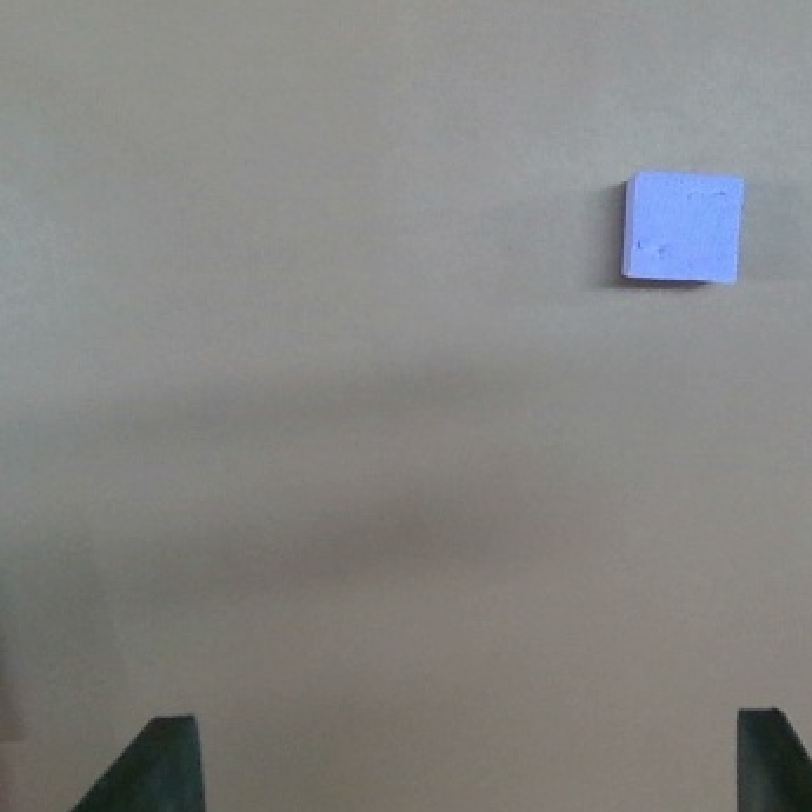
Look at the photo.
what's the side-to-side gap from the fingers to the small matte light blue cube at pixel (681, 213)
0.097 m right, roughly.
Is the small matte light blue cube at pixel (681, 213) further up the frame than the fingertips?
Yes.
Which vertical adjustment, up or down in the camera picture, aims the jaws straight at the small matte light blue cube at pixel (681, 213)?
Nudge it up.
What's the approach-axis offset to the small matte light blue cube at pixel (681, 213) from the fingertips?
Approximately 0.361 m.
